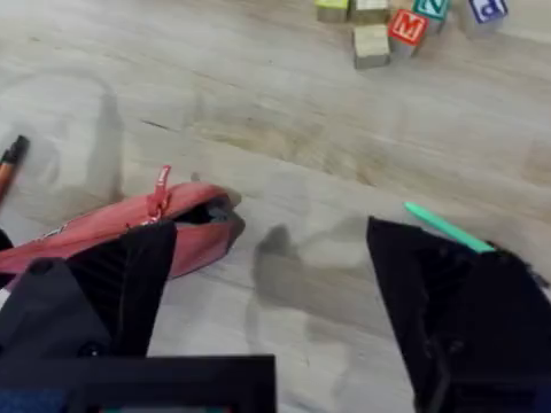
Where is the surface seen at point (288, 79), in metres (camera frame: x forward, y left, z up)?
(0.433, -0.014, 0.131)

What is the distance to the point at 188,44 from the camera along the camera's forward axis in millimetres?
447

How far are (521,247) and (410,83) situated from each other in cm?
19.0

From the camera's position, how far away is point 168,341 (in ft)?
1.387

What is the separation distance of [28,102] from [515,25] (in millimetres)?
518

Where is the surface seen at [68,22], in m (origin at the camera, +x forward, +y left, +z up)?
(0.463, 0.232, 0.207)

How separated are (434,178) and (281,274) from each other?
0.579 feet

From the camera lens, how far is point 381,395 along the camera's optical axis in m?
0.400

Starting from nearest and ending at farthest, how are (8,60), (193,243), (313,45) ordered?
1. (193,243)
2. (313,45)
3. (8,60)

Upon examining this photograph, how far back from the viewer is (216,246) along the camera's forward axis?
388 mm

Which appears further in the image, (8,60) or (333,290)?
(8,60)

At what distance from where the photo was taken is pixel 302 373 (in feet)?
1.337

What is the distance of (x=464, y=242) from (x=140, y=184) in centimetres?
32.7

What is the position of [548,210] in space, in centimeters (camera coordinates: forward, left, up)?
(39.9, -25.7, -0.4)

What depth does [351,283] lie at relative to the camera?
41.0 cm

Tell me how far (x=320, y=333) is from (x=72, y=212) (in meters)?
0.286

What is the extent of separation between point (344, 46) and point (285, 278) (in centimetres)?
24.4

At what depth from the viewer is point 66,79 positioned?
457 millimetres

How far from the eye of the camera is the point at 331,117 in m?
0.425

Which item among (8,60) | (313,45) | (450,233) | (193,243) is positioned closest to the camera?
(193,243)

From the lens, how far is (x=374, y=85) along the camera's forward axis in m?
0.424

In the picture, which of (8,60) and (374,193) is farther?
(8,60)

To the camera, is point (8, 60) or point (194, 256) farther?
point (8, 60)
